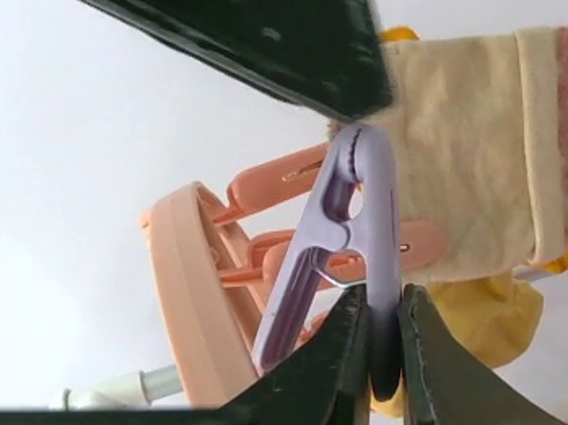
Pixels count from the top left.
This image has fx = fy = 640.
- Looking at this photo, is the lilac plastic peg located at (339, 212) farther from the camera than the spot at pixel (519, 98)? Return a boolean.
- False
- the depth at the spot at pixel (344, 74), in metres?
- Its depth is about 0.117 metres.
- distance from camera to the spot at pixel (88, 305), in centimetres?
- Approximately 56.1 centimetres.
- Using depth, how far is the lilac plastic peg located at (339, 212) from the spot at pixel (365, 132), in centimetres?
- Somewhere around 1.9 centimetres.
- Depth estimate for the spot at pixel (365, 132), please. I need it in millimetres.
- It's roughly 131 millimetres from the lens.
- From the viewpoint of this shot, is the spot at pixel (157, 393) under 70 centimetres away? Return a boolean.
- True
